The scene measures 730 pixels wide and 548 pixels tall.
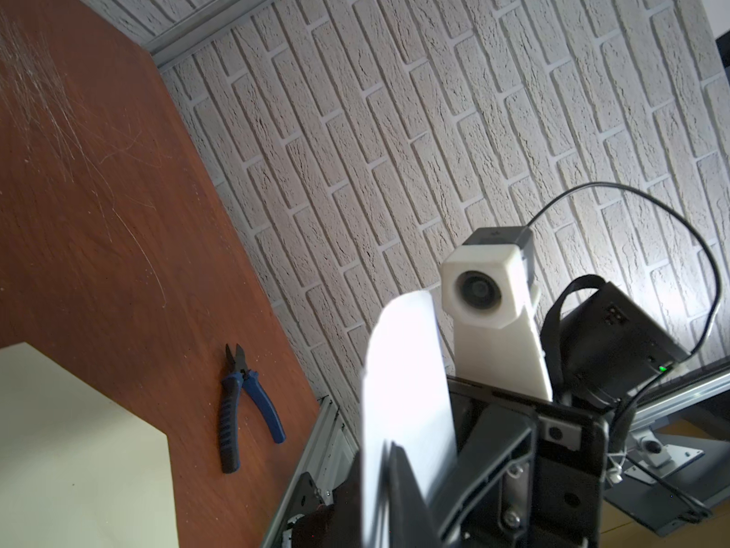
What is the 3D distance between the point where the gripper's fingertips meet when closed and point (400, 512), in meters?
0.03

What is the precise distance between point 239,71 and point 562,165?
65.5 centimetres

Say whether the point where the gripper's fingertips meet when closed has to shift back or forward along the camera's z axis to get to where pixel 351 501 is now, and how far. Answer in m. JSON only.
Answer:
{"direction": "back", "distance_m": 0.022}

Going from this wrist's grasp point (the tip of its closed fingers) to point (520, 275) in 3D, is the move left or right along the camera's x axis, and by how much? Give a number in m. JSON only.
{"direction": "right", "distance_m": 0.063}

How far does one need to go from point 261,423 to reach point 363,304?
295 millimetres

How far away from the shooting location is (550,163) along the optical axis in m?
0.58

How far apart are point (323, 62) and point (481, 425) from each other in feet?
2.21

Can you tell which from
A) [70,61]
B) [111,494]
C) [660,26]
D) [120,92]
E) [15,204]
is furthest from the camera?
[660,26]

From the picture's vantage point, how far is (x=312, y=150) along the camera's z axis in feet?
2.09

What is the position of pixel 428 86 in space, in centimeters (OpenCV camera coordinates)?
(12.4, -33.7, 59.9)

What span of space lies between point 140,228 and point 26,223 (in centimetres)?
11.7

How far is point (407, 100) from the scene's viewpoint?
606mm

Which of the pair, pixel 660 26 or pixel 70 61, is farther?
pixel 660 26

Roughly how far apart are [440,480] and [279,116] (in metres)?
0.67

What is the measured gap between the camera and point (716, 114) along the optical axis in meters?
0.54

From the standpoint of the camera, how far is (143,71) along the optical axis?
55.0 cm

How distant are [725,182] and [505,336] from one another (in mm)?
759

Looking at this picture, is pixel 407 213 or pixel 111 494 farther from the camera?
pixel 407 213

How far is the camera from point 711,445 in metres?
0.54

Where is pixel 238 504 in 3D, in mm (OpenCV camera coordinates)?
(-138, 238, 339)

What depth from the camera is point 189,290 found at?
420 mm

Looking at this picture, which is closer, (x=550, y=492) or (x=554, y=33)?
(x=550, y=492)

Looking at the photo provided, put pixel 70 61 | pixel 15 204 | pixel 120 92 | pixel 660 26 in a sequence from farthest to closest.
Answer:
pixel 660 26 > pixel 120 92 > pixel 70 61 > pixel 15 204

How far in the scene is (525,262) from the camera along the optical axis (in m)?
0.14

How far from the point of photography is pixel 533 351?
0.464ft

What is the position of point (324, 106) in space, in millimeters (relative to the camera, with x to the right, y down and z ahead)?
(-77, -309, 626)

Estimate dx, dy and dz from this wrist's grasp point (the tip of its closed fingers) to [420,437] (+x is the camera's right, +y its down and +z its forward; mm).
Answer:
(15, -1, 13)
